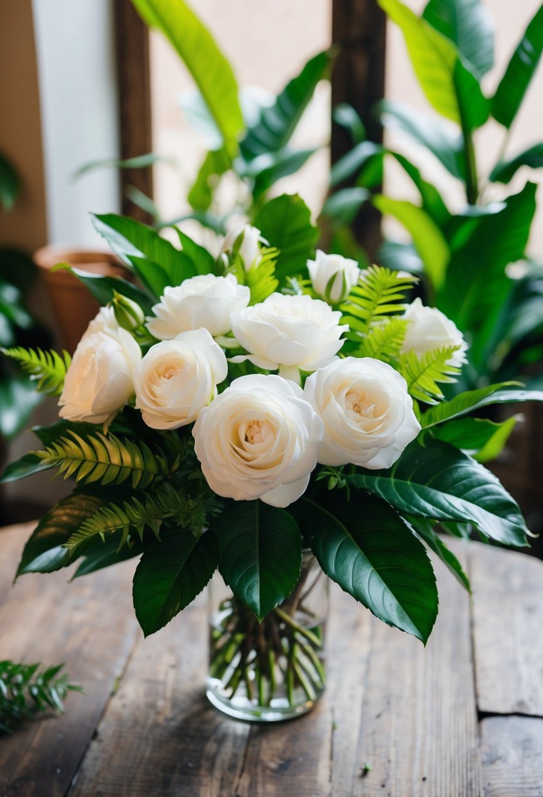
Do you know how wide the cream colored rose near x=258, y=440 is in inches? Leave out the unit.
=> 3.6
Does a 3 inches opening suffice to grasp the clear glass vase near x=268, y=650 across its width? Answer yes or no.
=> no
What's the minimum gripper opening that fits around the terracotta pot in inches? Leave out the unit.
=> 6.3
camera to the clear glass vase near x=268, y=650 distance pls
[inches] Leave out the unit.
=> 44.7
